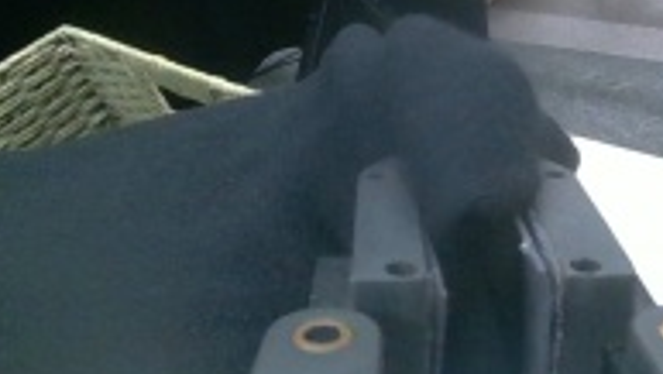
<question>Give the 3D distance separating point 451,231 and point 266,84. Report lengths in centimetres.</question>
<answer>167.9cm.</answer>
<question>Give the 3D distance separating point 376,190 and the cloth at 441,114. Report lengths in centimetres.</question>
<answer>1.6cm.</answer>
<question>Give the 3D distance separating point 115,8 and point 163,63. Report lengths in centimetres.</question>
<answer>105.4cm.</answer>
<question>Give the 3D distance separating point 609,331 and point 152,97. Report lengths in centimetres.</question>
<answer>42.4cm.</answer>
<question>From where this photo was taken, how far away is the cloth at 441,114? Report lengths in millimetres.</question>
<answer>108mm.</answer>
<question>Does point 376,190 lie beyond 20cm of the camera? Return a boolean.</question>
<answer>False</answer>
